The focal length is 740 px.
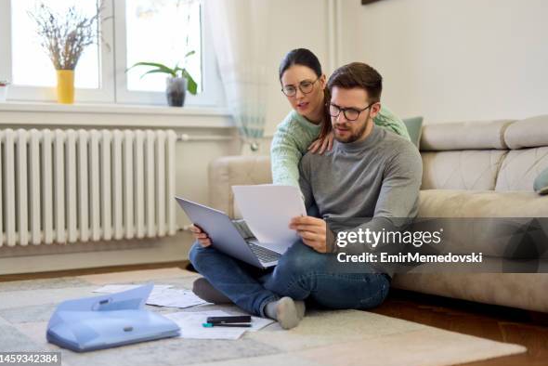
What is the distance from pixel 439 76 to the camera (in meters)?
3.67

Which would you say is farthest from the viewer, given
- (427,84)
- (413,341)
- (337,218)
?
(427,84)

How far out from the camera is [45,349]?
1830 mm

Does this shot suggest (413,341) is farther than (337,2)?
No

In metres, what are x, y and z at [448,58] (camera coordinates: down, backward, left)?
(-0.61, -3.62, -0.85)

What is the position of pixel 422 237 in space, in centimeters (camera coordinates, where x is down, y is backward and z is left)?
(17, -231, -46)

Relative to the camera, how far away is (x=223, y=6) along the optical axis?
3.74 meters

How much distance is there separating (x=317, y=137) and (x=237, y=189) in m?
0.53

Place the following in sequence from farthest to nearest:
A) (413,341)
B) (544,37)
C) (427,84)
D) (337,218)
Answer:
1. (427,84)
2. (544,37)
3. (337,218)
4. (413,341)

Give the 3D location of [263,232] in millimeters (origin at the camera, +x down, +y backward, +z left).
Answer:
(139, -2067, 30)

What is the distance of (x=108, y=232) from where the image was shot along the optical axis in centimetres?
354

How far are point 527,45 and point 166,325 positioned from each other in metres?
2.10

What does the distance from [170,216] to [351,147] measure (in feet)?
5.48

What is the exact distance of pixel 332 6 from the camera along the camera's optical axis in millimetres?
4256

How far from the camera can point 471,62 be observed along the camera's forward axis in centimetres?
349

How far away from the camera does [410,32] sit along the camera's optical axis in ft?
12.6

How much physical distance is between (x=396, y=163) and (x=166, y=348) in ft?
2.68

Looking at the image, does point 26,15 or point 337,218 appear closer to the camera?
point 337,218

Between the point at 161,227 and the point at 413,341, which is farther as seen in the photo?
the point at 161,227

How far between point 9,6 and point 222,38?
1.03m

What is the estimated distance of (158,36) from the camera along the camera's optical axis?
389 centimetres

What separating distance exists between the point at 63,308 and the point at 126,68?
2.08m

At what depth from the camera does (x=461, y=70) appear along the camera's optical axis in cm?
354
